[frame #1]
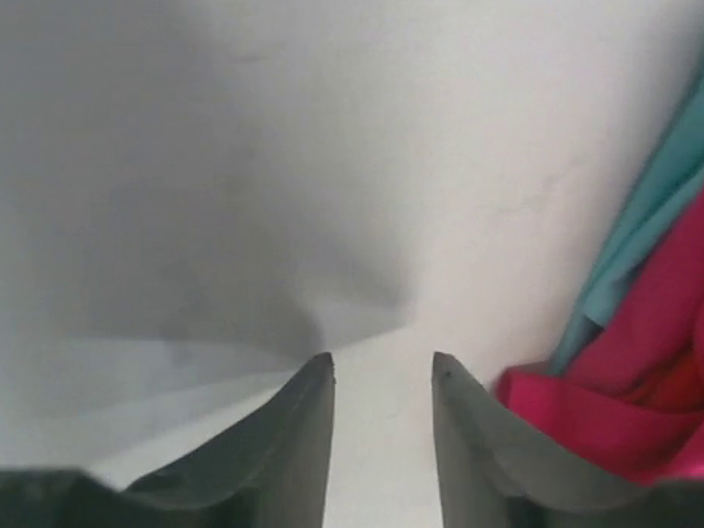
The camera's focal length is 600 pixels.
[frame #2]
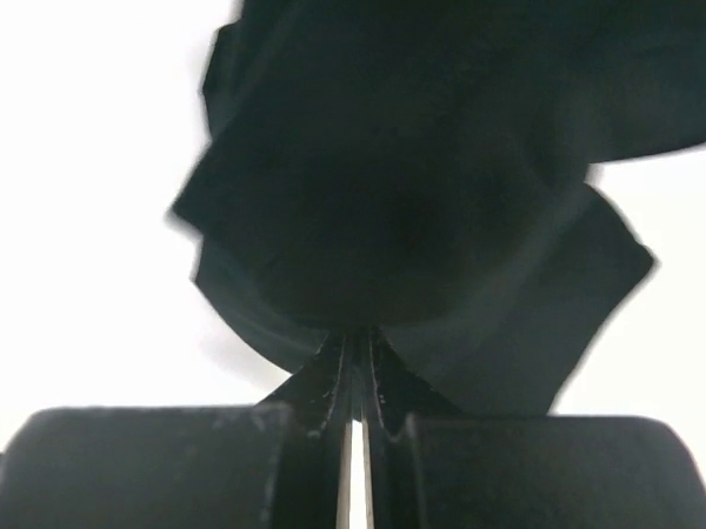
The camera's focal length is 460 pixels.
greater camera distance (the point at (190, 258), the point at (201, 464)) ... the point at (190, 258)
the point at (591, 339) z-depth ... 0.330 metres
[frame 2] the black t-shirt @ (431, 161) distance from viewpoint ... 0.255 metres
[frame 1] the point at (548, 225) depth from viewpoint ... 0.175 metres
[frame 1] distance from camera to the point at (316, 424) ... 0.129 metres
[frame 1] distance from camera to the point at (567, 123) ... 0.153 metres
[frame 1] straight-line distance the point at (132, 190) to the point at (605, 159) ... 0.131 metres
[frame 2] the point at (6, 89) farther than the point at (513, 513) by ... 0.228 metres
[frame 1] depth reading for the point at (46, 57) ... 0.085 metres
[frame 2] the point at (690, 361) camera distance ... 0.356 metres
